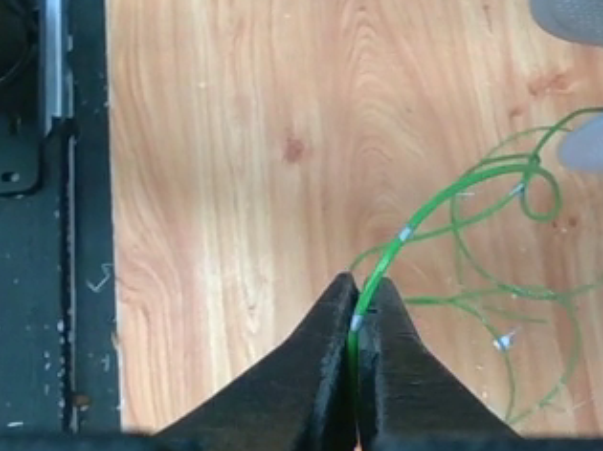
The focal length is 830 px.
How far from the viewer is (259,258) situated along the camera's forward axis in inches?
20.01

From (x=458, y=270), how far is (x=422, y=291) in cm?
2.5

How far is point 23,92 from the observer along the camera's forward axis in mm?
541

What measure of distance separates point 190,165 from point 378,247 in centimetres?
12.9

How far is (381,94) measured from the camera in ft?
1.720

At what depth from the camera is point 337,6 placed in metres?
0.542

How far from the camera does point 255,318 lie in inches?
19.68

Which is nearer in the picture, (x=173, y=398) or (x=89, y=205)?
(x=173, y=398)

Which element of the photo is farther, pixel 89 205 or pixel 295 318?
pixel 89 205

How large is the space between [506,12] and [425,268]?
0.592ft

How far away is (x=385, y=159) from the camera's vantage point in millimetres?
514

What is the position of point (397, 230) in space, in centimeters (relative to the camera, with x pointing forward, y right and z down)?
(50.2, 6.0, 0.3)

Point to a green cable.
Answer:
(408, 237)

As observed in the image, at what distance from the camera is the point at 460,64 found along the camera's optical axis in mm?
523

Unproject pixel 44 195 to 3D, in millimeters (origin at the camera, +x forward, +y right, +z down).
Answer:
(533, -157, -19)

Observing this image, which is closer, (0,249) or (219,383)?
(219,383)

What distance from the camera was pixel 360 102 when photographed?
1.722 feet

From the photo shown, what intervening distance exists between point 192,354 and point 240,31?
0.211 metres
